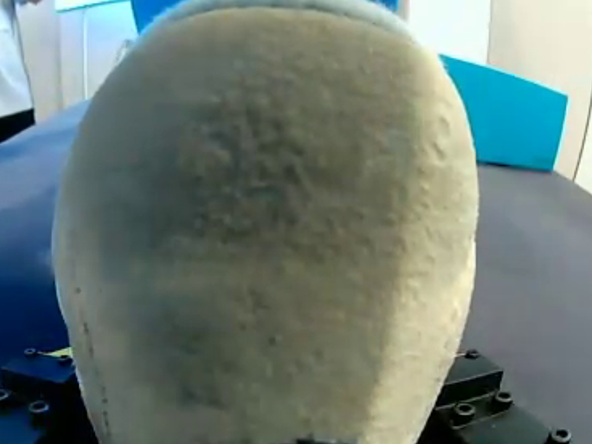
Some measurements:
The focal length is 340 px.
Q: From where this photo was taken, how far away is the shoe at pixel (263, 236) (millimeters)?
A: 45 mm
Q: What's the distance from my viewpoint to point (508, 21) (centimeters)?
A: 155.7 cm
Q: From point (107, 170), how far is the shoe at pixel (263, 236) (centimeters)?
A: 2.6 cm
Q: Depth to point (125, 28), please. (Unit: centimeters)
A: 148.5 cm
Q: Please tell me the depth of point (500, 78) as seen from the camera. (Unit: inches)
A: 15.2 in
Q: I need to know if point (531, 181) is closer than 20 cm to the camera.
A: Nope
